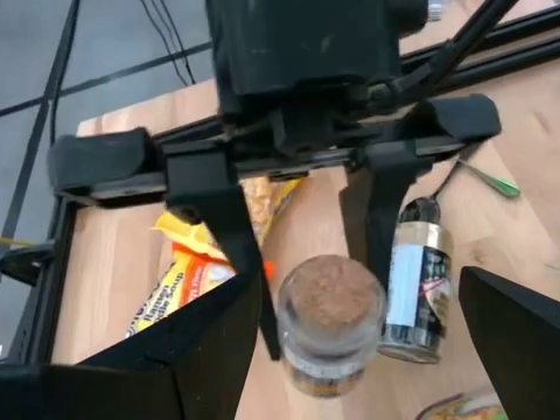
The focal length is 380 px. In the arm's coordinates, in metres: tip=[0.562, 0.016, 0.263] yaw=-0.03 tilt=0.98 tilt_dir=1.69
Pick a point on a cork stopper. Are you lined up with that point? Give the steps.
Cork stopper: pixel (334, 287)
Spot straight below the gripper: (367, 309)
Offset right in the picture ≈ -0.011 m
Offset up in the picture ≈ 0.009 m
Picture right, in the arm's axes = (cos(yaw), sin(yaw)) = (cos(-0.03), sin(-0.03)) = (1.000, -0.030)
Picture up, in the arm's axes = (-sin(yaw), cos(yaw)) = (0.030, 1.000)
Move = offset right * picture right + offset up * picture up = -0.011 * (1.000, -0.030) + 0.009 * (0.030, 1.000) = (-0.011, 0.009) m
New position = tip + move = (0.562, 0.016) + (-0.011, 0.009) = (0.551, 0.025) m
Distance to move = sqrt((-0.011)^2 + 0.009^2) = 0.014 m
Lined up (within 0.02 m)? 0.014 < 0.02, so yes
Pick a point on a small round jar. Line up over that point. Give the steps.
Small round jar: pixel (331, 310)
Spot straight below the gripper: (367, 309)
Offset right in the picture ≈ -0.012 m
Offset up in the picture ≈ 0.000 m
Picture right, in the arm's axes = (cos(yaw), sin(yaw)) = (cos(-0.03), sin(-0.03)) = (1.000, -0.030)
Picture up, in the arm's axes = (-sin(yaw), cos(yaw)) = (0.030, 1.000)
Move = offset right * picture right + offset up * picture up = -0.012 * (1.000, -0.030) + 0.000 * (0.030, 1.000) = (-0.012, 0.000) m
New position = tip + move = (0.562, 0.016) + (-0.012, 0.000) = (0.550, 0.016) m
Distance to move = sqrt((-0.012)^2 + 0.000^2) = 0.012 m
Lined up before moving (within 0.02 m)? 0.012 < 0.02, so yes
